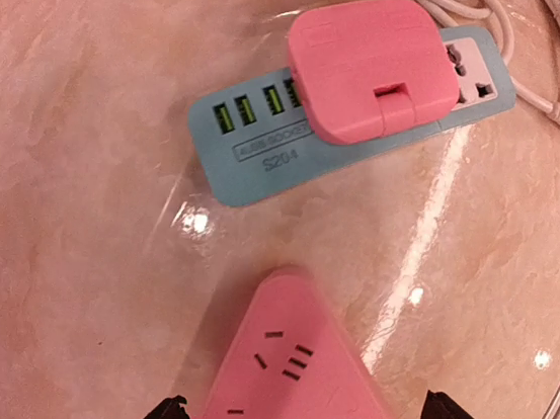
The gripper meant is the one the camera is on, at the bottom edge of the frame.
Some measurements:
<question>fingertip offset to the pink plug block at column 374, row 73 in gripper frame?
(a) right 3 cm / down 9 cm / forward 8 cm
(b) left 3 cm / down 9 cm / forward 8 cm
(c) left 3 cm / up 9 cm / forward 8 cm
(d) right 3 cm / up 9 cm / forward 8 cm</question>
<answer>(d) right 3 cm / up 9 cm / forward 8 cm</answer>
<question>Relative to my gripper, is the teal power strip at column 259, row 147 on the left or the right?
(a) right
(b) left</question>
<answer>(b) left</answer>
